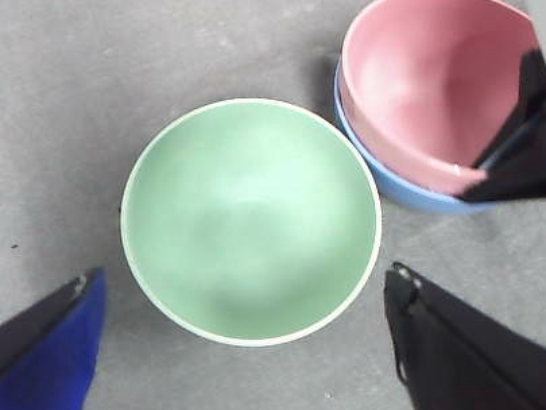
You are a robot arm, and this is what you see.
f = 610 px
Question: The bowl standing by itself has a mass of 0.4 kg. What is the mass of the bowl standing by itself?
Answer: Its mass is 0.4 kg.

Question: Depth of the red bowl @ (433, 85) from the viewer? Report lengths in millimetres.
Answer: 442 mm

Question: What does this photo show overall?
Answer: Several round, plain bowls sit on a grey surface, seen from above. One stands alone near the middle, while another is nested inside a third at the upper right. Dark gripper parts reach in from the edges of the view.

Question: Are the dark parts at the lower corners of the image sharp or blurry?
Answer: They look blurry.

